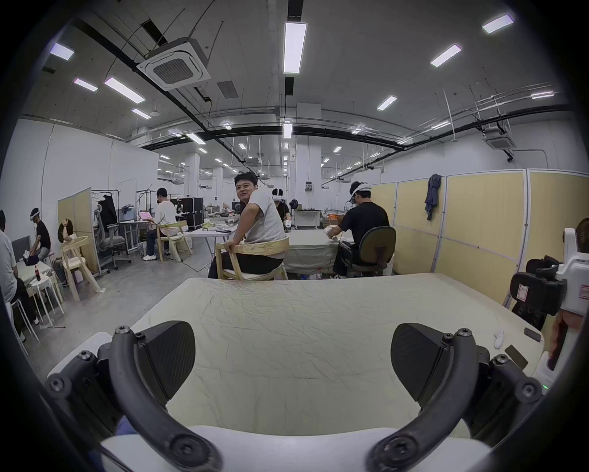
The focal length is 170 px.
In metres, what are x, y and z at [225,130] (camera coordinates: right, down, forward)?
(-2.499, -3.882, 5.269)

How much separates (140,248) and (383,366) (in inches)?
159.50

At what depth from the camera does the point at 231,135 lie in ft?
17.841

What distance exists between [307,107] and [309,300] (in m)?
7.433

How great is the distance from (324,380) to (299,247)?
5.549 feet

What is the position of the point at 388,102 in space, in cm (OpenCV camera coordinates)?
(358.3, -511.0, 471.1)

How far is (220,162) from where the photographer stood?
7.529 m

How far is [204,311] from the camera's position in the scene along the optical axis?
0.702 metres

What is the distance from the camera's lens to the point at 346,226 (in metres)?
1.757

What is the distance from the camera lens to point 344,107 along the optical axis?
228.34 inches

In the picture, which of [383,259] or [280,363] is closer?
[280,363]

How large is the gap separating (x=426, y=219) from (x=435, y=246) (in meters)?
0.352

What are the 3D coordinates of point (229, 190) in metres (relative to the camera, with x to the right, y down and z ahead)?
(-3.162, -2.267, 7.919)

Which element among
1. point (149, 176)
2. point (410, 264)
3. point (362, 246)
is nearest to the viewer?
point (362, 246)

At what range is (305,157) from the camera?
6.285 meters

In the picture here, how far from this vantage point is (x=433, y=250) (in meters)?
1.544

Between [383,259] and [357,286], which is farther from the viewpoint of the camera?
[383,259]

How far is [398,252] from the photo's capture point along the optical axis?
7.396 ft

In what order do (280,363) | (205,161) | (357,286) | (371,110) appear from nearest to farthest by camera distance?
1. (280,363)
2. (357,286)
3. (371,110)
4. (205,161)

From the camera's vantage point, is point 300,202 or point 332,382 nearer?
point 332,382

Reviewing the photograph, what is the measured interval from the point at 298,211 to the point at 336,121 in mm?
4006

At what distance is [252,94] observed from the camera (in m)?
4.934

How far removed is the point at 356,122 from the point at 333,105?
4.361 feet
